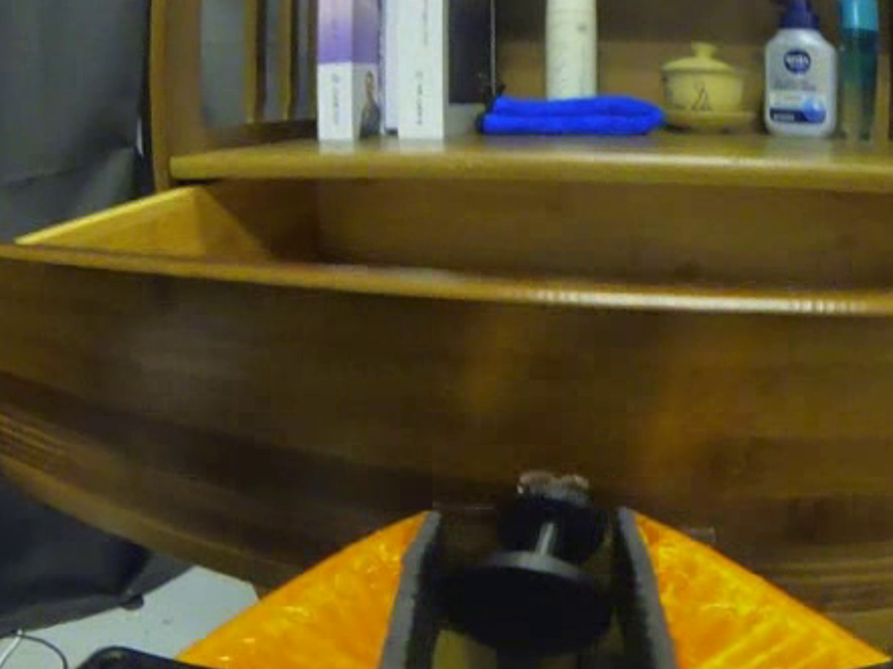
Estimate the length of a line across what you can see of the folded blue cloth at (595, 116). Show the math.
Physical size: about 13.8 cm
Edges: (483, 116), (663, 116)
Size in pixels = 663 - 483 = 180 px
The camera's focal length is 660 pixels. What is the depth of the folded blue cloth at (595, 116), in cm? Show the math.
Depth = focal length * physical size / size in pixels = 660 * 13.8 / 180 = 50.6 cm
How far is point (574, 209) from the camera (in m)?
0.427
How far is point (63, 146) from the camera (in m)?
0.711
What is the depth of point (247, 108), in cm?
44.2
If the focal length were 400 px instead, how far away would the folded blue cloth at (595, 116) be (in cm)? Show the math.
Depth = focal length * physical size / size in pixels = 400 * 13.8 / 180 = 30.7 cm
